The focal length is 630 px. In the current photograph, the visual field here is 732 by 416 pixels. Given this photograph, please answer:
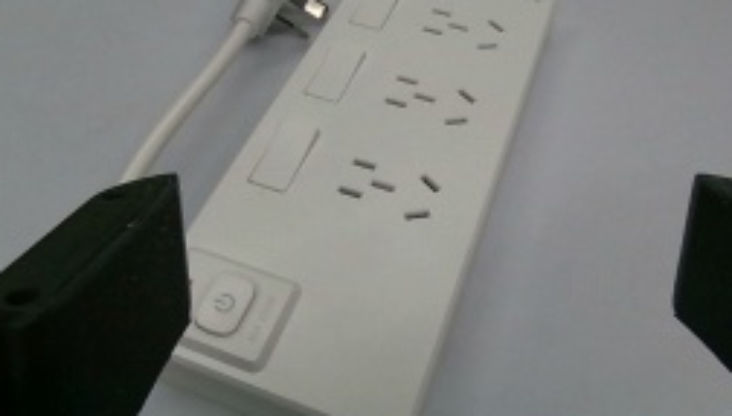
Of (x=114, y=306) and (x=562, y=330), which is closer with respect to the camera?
(x=114, y=306)

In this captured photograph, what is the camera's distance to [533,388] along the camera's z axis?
193 millimetres

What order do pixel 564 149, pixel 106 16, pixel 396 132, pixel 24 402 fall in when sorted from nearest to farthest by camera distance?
pixel 24 402 → pixel 396 132 → pixel 564 149 → pixel 106 16

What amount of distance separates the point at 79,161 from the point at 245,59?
81 mm

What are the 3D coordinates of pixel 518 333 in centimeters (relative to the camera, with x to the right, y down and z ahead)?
(5.0, 4.1, 20.3)

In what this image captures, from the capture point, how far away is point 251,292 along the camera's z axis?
0.184 meters

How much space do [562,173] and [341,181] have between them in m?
0.090

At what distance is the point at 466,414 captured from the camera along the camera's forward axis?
18.8 centimetres

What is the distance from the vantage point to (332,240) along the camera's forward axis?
0.643ft

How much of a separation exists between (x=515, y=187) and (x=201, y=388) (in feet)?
0.429

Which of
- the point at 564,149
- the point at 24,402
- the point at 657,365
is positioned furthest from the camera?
the point at 564,149

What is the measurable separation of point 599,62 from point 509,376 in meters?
0.154

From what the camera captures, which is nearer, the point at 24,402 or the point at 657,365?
the point at 24,402

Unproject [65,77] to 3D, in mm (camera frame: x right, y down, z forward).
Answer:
(-128, -56, 272)

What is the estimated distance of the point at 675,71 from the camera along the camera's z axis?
27.3 cm

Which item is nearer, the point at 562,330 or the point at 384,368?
the point at 384,368

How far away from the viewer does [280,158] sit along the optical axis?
0.703 ft

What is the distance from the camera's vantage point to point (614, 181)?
0.238 metres

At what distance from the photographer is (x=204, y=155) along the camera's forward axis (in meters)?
0.248

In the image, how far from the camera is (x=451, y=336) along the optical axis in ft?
0.666

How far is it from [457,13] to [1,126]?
18.9cm

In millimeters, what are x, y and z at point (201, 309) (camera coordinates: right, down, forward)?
(-46, 29, 180)

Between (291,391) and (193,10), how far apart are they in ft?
0.658
